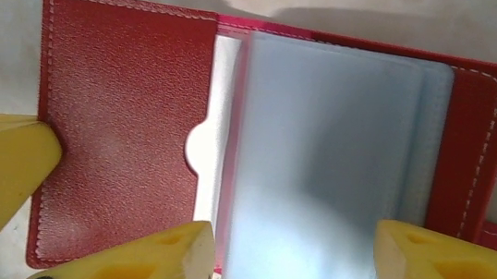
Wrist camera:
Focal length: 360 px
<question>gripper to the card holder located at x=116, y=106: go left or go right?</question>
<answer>left</answer>
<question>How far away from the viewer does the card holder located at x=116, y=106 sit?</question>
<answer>13.5 cm</answer>
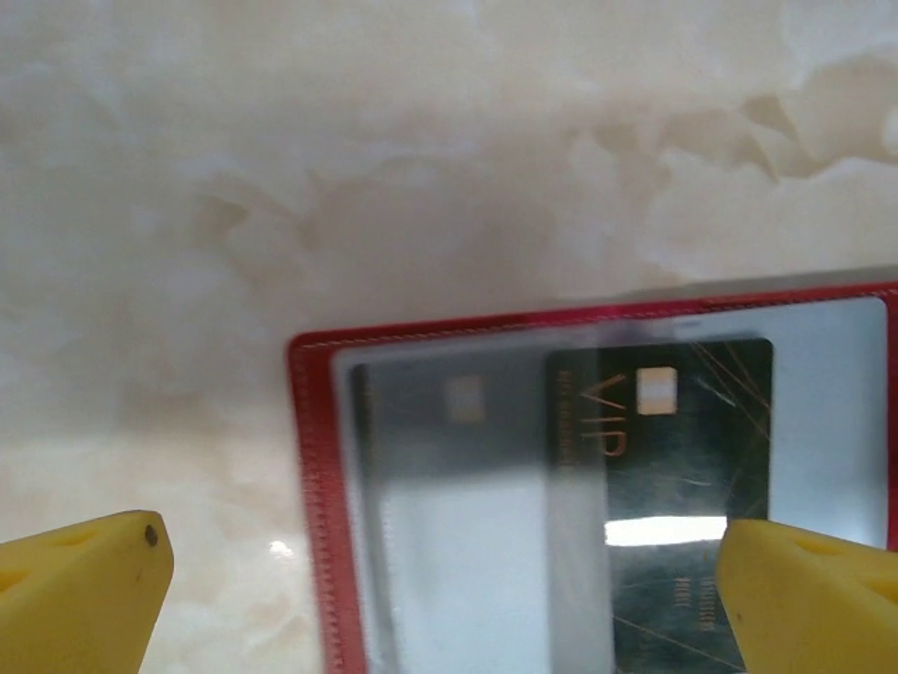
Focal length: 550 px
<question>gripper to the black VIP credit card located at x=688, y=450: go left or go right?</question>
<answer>right</answer>
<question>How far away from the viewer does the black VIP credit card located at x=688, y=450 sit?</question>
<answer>13.6 cm</answer>
